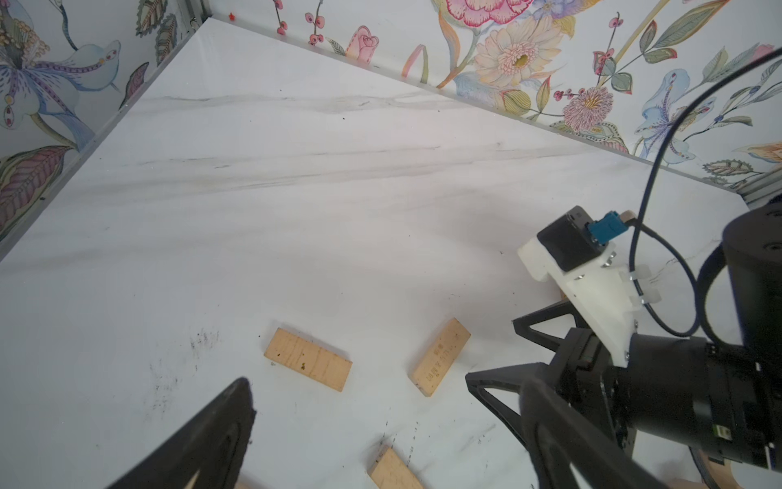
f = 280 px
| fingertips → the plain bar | 17.5 centimeters |
